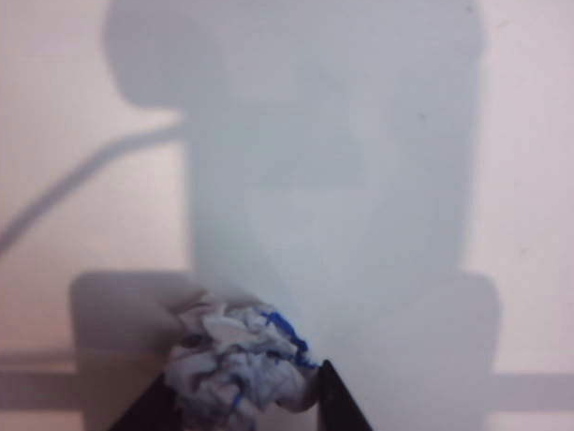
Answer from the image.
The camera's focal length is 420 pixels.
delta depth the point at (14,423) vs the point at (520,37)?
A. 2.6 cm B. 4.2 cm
A
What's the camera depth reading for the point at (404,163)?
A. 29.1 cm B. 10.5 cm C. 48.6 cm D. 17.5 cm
B
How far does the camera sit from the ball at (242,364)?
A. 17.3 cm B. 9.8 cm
B
